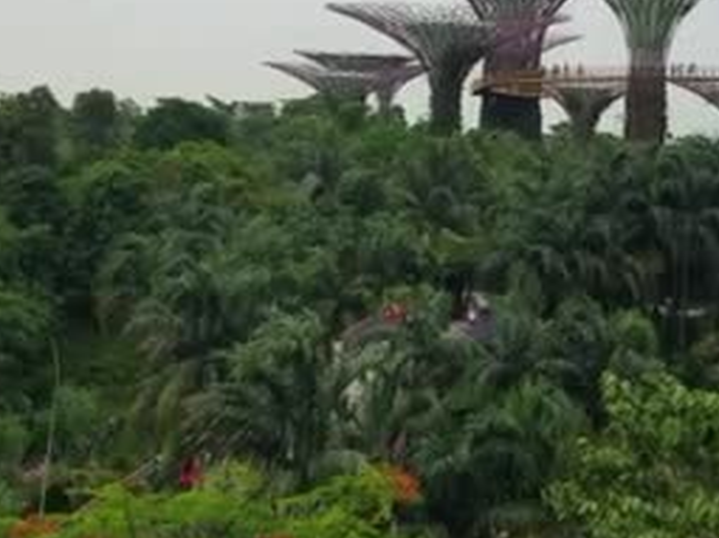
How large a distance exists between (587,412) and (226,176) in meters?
16.2

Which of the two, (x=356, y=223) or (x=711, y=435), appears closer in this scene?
(x=711, y=435)

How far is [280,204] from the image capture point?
36.5m

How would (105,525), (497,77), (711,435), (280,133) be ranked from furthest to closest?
(497,77) > (280,133) > (711,435) > (105,525)

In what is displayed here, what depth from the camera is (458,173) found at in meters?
37.0

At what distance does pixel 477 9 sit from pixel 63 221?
76.7 feet

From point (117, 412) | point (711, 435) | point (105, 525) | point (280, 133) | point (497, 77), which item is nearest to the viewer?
point (105, 525)

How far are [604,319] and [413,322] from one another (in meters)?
3.31

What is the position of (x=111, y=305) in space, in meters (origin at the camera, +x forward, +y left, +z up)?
(32.30, 4.07, -0.60)

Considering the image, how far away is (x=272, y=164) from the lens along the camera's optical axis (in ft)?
137

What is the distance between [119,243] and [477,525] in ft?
44.0

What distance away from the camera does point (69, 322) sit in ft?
112

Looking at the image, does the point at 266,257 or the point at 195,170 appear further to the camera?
the point at 195,170

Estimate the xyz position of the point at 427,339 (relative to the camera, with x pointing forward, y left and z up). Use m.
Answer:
(24.05, -0.84, -0.88)

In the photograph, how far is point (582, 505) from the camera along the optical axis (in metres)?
12.9

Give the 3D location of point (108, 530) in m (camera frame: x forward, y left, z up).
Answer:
(10.09, 1.28, -1.34)

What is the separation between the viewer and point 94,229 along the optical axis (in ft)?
114

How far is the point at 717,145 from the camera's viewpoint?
1307 inches

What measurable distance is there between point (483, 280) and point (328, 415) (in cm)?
886

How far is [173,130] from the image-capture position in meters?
48.2

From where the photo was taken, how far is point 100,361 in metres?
32.5

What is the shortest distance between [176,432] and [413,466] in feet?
10.6

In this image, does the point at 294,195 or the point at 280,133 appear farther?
the point at 280,133
